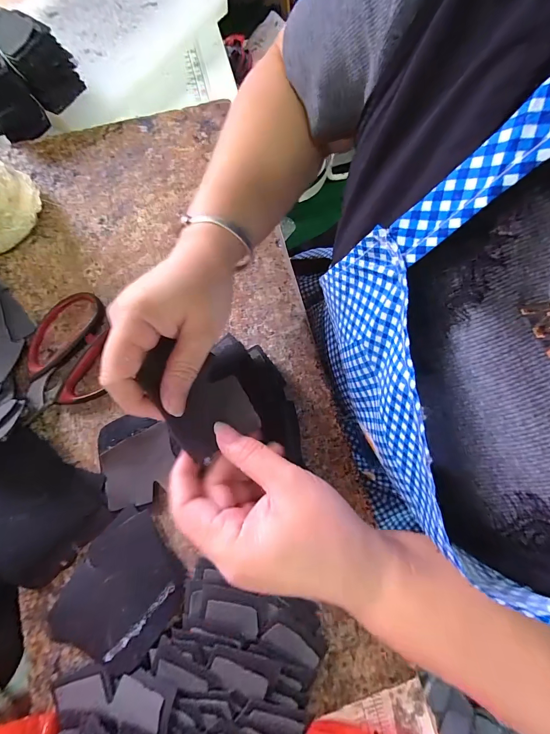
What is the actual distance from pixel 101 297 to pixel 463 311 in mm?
315

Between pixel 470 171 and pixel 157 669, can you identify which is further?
pixel 157 669

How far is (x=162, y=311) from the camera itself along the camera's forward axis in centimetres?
19.1

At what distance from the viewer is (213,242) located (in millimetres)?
213

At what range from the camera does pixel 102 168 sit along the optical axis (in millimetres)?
345

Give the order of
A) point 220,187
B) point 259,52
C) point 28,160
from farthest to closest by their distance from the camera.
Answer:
point 259,52 → point 28,160 → point 220,187

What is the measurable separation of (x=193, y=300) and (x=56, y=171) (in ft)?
0.974

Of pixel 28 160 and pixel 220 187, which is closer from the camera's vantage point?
pixel 220 187

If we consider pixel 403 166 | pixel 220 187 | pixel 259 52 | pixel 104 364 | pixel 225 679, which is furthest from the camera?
pixel 259 52

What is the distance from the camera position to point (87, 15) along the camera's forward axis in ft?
1.235

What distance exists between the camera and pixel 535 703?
0.642ft

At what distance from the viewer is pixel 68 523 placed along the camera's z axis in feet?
0.915

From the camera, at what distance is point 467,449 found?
174 mm

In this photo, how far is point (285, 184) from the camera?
256 millimetres

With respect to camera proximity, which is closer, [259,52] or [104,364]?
[104,364]

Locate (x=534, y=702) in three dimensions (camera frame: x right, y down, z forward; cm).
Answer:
(13.5, 17.2, 19.6)

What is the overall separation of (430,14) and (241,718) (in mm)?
418

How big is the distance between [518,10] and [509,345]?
124 millimetres

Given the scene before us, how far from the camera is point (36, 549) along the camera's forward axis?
27.2 centimetres

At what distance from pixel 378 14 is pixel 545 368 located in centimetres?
19.1

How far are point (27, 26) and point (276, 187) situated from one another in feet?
1.066

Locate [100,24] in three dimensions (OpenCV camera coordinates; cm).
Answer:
(-22.5, -44.1, 37.8)

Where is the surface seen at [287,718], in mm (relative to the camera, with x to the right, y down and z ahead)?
(8, 241, 256)
